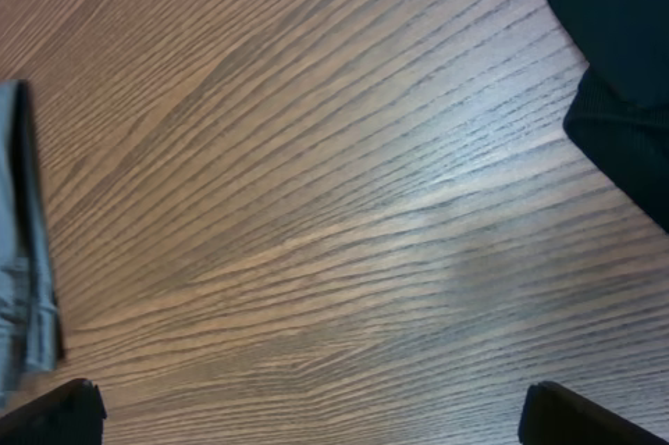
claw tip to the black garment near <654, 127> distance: 17.8cm
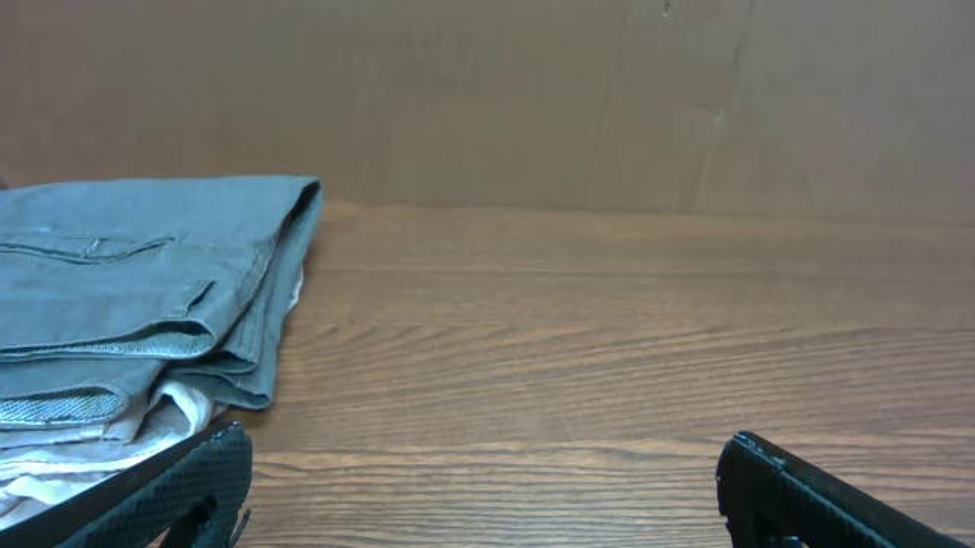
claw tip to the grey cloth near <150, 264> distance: 29.2cm
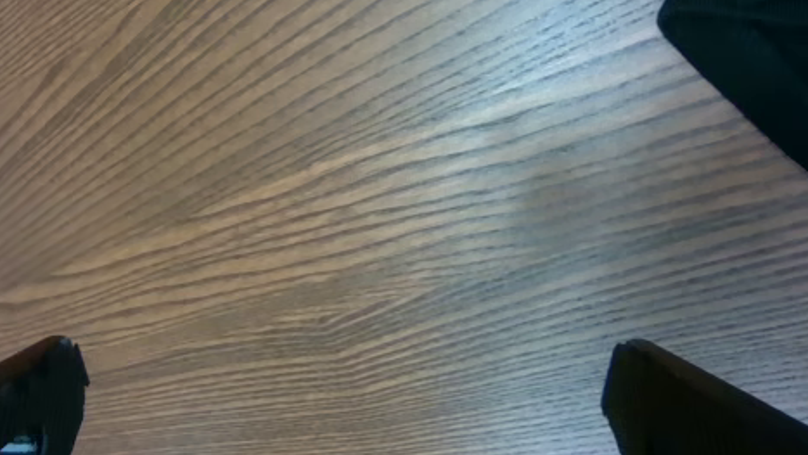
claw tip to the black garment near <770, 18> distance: 17.8cm
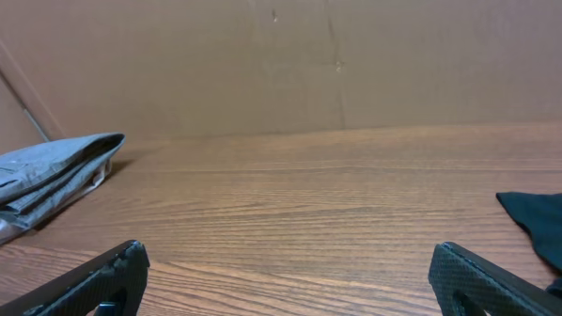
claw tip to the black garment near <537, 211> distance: 36.1cm
